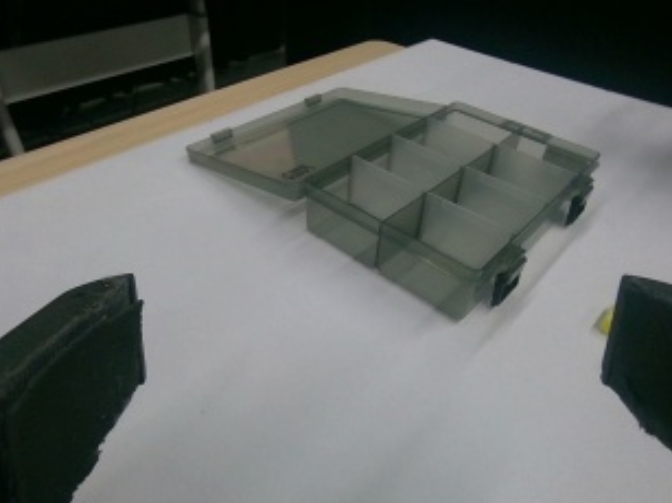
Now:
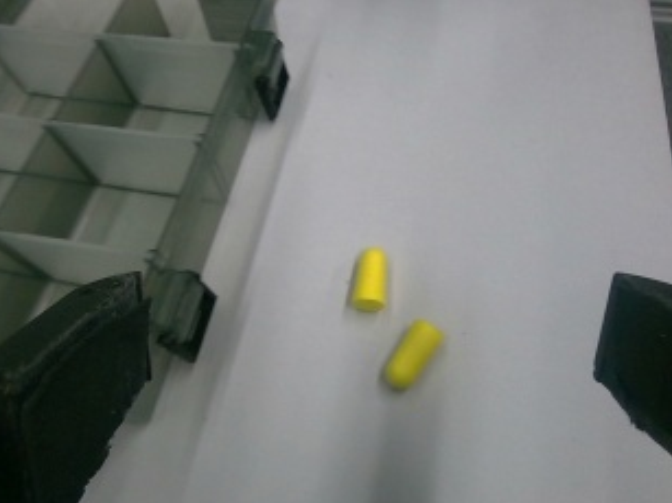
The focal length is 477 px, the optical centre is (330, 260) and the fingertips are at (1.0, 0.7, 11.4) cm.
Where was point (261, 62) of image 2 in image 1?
[579, 191]
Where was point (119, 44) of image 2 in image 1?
[505, 151]
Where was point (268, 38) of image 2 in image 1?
[588, 181]
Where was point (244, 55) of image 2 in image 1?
[576, 182]
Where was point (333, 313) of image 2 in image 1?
[584, 326]
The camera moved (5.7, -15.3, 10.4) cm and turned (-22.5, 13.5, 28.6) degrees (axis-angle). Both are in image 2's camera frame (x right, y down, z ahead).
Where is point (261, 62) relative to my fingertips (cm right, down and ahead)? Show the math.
Same point in image 1: (579, 191)
Lens distortion: small
Without the rotation = (579, 191) rotated by (22.5, -13.5, -28.6) degrees = (368, -103)
Disparity in y = -103 − 62 = -165 px
Pixels from centre = -103 − 260 = -363 px
Depth = (focal length × move down − pixels from centre × move ahead) / disparity = (477 × (-15.3) − (-363) × 10.4) / (-165) = (-7298.1 − (-3775.2)) / (-165) = -3522.9 / (-165) = 21.4 cm
Right of the camera = (x − centre x) × depth / focal length = (261 − 330) × 21.4 / 477 = -3.1 cm
Down from the camera = (y − centre y) × depth / focal length = (62 − 260) × 21.4 / 477 = -8.9 cm
Offset = (right, down, depth) − fingertips = (-3.1, -8.9, 21.4) − (1.0, 0.7, 11.4) = (-4.1, -9.6, 10.0) cm
Between the fingers? no
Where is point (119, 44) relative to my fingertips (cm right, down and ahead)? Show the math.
Same point in image 1: (505, 151)
Lens distortion: small
Without the rotation = (505, 151) rotated by (22.5, -13.5, -28.6) degrees = (277, -120)
Disparity in y = -120 − 44 = -164 px
Pixels from centre = -120 − 260 = -380 px
Depth = (focal length × move down − pixels from centre × move ahead) / disparity = (477 × (-15.3) − (-380) × 10.4) / (-164) = (-7298.1 − (-3952)) / (-164) = -3346.1 / (-164) = 20.4 cm
Right of the camera = (x − centre x) × depth / focal length = (119 − 330) × 20.4 / 477 = -9.0 cm
Down from the camera = (y − centre y) × depth / focal length = (44 − 260) × 20.4 / 477 = -9.2 cm
Offset = (right, down, depth) − fingertips = (-9.0, -9.2, 20.4) − (1.0, 0.7, 11.4) = (-10.0, -9.9, 9.0) cm
Between the fingers? no
